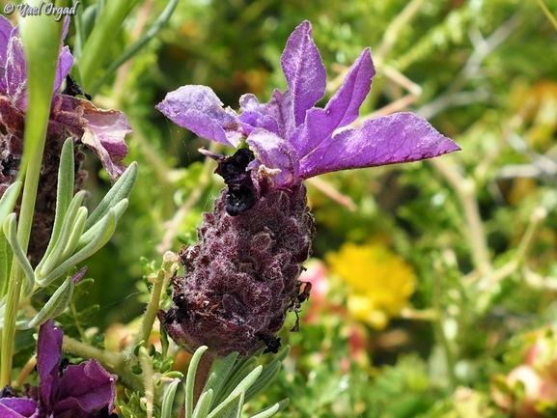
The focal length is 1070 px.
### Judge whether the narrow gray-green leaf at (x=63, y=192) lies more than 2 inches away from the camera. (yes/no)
Yes.

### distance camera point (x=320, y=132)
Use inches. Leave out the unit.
5.0

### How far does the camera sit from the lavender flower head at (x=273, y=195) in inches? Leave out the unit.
5.0

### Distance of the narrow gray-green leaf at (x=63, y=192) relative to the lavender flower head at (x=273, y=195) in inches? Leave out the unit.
1.0

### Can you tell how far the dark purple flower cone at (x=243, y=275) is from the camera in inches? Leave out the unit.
4.9

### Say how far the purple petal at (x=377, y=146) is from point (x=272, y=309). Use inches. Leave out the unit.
0.9

